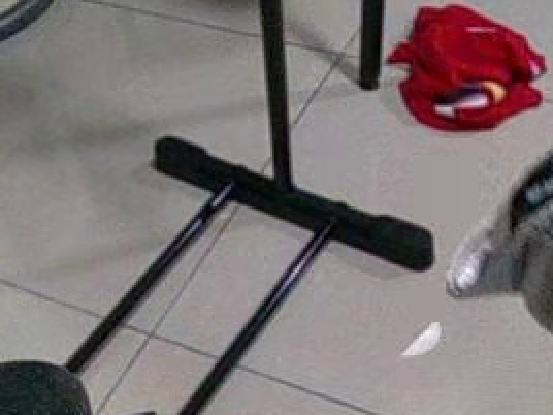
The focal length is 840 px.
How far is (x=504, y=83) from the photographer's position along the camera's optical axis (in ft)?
3.664

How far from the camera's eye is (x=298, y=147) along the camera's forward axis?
1.101m

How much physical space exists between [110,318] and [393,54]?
0.560 meters

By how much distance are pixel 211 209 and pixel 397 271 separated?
0.785 feet

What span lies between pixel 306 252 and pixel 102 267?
0.243 metres

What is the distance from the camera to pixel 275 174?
38.88 inches

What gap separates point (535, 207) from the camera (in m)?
0.253

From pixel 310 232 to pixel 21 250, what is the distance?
35.4 centimetres

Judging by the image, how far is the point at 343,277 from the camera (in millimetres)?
952

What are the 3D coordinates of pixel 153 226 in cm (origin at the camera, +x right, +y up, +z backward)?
(-14.9, -2.5, -102.4)

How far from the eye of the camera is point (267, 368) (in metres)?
0.881

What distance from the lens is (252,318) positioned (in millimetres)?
910

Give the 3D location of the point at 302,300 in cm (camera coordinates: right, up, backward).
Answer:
(3.0, -10.7, -93.7)

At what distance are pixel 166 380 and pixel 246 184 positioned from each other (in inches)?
10.61

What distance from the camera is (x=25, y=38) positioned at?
4.338ft

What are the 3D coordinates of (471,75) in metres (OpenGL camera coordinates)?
(0.255, 0.169, -1.111)

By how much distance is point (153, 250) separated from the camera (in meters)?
0.998

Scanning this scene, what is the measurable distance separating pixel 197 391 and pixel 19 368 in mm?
780
